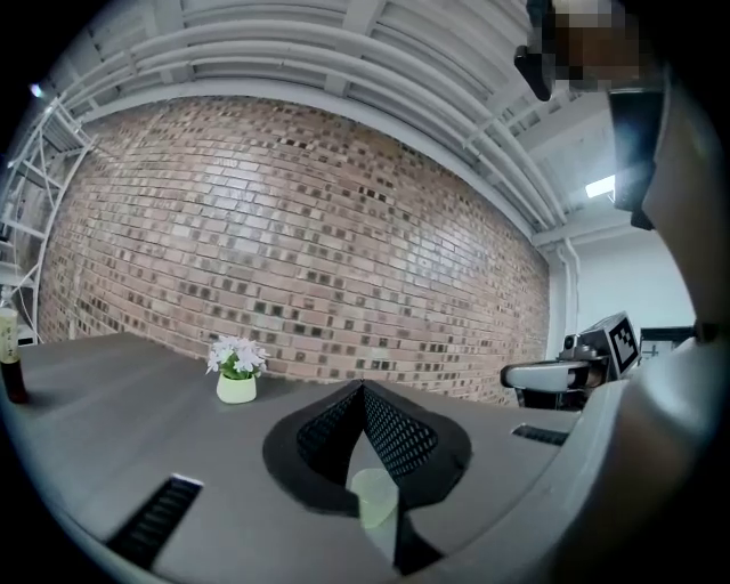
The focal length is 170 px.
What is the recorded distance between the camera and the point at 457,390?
1.034 m

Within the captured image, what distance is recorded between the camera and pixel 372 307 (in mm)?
854

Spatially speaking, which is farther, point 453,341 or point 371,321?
point 453,341

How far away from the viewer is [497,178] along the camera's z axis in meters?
1.342

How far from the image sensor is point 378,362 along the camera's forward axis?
2.761ft

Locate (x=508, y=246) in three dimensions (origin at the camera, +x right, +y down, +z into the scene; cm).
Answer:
(144.5, -43.8, 142.0)

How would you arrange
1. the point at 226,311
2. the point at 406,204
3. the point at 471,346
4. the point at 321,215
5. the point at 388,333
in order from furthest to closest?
the point at 471,346
the point at 406,204
the point at 388,333
the point at 321,215
the point at 226,311

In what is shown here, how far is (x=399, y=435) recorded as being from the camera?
6.4cm

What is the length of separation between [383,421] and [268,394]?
64.8cm

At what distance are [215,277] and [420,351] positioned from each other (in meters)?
1.104

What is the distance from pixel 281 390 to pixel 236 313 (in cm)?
37.4

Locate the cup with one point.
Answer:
(374, 499)

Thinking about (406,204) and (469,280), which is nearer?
(406,204)

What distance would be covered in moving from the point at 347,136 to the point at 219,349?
4.280 feet

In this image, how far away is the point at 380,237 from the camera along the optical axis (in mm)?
900

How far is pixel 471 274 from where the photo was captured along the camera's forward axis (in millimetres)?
1146

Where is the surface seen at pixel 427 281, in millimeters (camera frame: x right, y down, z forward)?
(368, -54, 987)

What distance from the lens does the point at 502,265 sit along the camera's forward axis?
52.55 inches
